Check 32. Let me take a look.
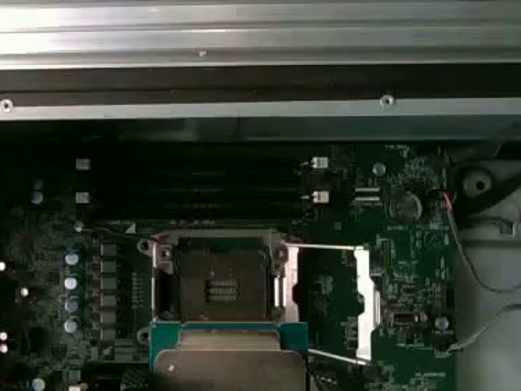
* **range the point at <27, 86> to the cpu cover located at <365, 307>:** 19.9 cm
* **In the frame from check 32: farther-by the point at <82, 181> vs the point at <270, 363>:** 16.6 cm
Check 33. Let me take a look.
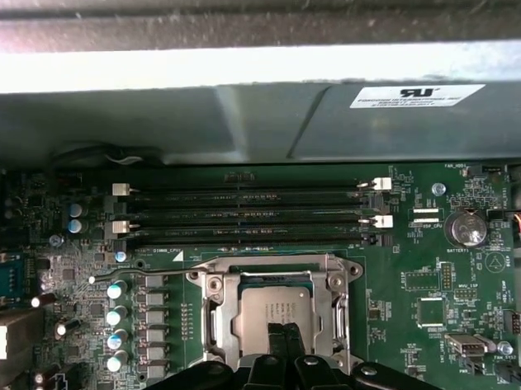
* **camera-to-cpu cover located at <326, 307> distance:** 18.3 cm
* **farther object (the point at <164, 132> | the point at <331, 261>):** the point at <331, 261>
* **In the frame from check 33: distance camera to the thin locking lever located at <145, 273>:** 18.7 cm
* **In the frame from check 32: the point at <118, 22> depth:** 36.0 cm
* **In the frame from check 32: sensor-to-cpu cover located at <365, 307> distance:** 29.4 cm
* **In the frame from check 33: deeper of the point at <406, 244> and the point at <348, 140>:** the point at <406, 244>
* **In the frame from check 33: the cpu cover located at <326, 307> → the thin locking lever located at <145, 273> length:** 10.5 cm
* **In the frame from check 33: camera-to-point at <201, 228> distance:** 19.1 cm
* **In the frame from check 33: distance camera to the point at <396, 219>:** 19.4 cm
